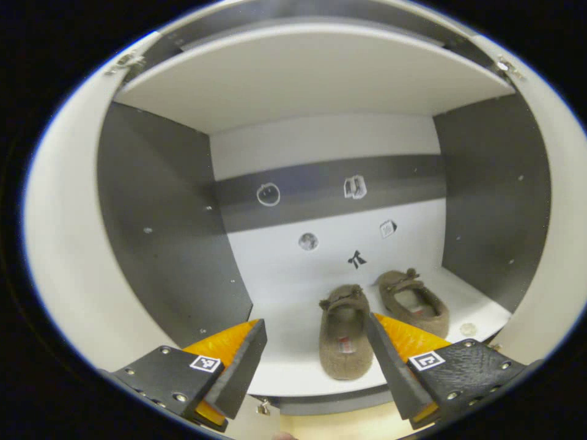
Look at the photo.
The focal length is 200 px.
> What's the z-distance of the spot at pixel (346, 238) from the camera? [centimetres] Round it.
38 centimetres from the camera.
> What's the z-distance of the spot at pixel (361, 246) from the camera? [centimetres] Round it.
38 centimetres from the camera.
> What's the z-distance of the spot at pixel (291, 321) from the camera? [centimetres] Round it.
35 centimetres from the camera.
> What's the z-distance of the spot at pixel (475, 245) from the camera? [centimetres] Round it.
27 centimetres from the camera.
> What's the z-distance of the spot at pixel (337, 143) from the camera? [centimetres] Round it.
33 centimetres from the camera.
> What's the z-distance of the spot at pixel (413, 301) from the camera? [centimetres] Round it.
26 centimetres from the camera.
